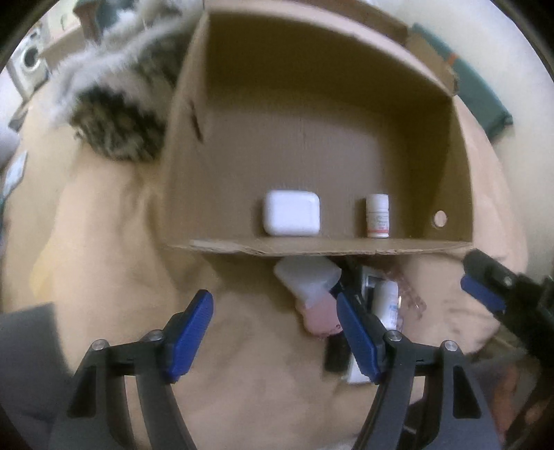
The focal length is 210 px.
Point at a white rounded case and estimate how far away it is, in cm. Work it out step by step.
Pixel: (290, 218)
Edge pixels: (262, 213), (320, 213)
Size in pixels = 320 - 262 = 58 px
Actual size ≈ 5.4 cm
Depth = focal length · actual size / size in pixels = 210 · 5.4 / 58 = 19.6 cm
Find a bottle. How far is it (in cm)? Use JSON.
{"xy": [385, 305], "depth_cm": 16.4}
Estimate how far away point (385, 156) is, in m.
0.24
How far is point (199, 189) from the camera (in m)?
0.19
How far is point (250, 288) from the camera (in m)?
0.18
